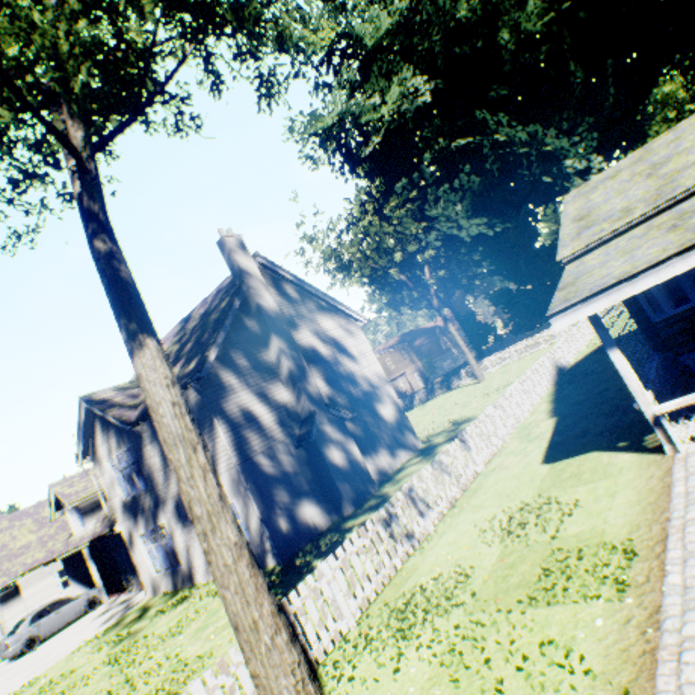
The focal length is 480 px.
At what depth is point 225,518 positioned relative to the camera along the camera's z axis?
24.9 feet

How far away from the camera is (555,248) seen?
54686 millimetres

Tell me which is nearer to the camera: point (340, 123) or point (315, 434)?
point (315, 434)

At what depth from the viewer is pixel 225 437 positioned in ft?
55.4

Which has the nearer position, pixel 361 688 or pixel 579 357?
pixel 361 688

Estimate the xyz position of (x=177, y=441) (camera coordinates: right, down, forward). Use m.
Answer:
(-2.69, 1.46, 7.68)

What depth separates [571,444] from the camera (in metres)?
13.2

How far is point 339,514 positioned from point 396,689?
39.5 feet

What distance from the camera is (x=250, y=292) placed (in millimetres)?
19793

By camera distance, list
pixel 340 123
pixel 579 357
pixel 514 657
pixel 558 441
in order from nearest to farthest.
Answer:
pixel 514 657, pixel 558 441, pixel 579 357, pixel 340 123

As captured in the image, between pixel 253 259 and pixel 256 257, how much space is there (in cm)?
37

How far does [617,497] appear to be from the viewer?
9111mm

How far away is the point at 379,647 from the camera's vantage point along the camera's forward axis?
8.33 meters

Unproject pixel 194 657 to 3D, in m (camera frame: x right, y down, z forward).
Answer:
(-3.76, 7.52, 12.22)

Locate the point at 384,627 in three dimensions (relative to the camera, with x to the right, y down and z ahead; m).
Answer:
(0.64, 4.91, 8.88)

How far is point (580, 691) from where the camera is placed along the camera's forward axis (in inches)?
213

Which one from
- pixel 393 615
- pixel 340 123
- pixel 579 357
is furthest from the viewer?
pixel 340 123

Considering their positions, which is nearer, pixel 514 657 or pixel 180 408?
pixel 514 657

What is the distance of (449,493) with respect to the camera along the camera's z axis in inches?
526

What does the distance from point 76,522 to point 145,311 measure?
24048mm

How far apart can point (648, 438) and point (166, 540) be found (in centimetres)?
1830

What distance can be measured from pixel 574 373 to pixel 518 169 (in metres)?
19.8

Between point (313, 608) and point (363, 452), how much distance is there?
12362 millimetres
